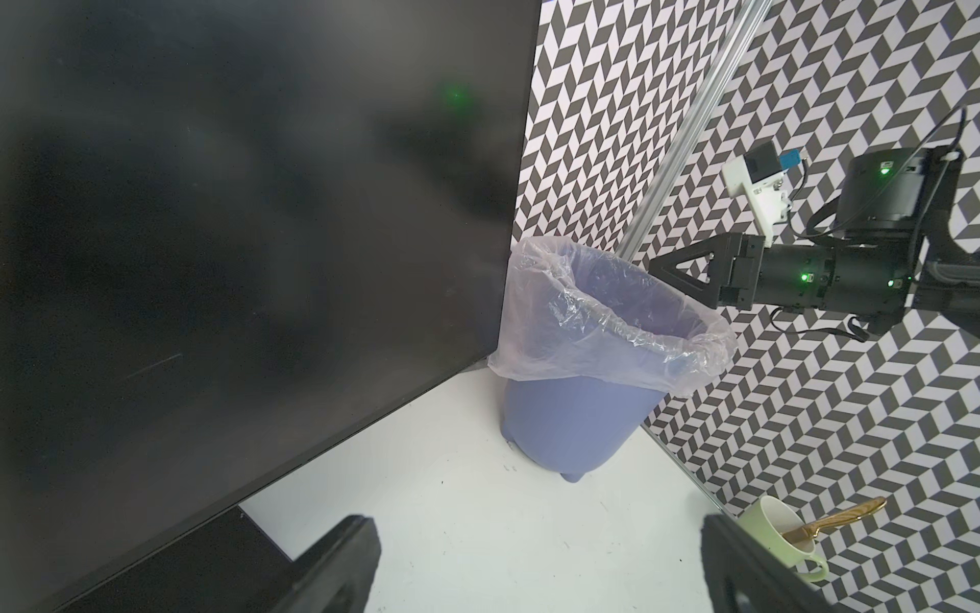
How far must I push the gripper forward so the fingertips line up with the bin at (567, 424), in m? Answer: 0.28 m
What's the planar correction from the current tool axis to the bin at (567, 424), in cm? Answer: right: 7 cm, down: 23 cm
